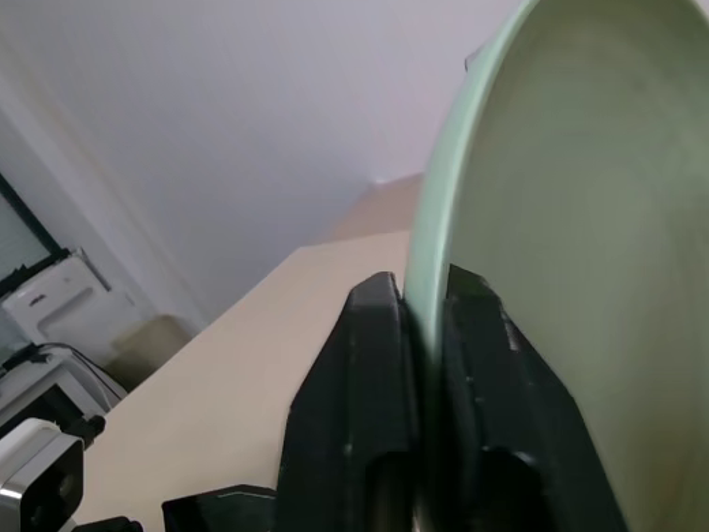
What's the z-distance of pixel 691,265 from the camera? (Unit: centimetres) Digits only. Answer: 17.4
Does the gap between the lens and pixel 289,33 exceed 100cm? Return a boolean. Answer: false
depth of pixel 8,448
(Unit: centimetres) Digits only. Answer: 22.8
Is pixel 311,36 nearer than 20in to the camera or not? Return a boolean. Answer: false
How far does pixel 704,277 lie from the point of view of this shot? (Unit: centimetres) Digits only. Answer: 17.6
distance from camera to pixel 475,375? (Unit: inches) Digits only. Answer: 2.5
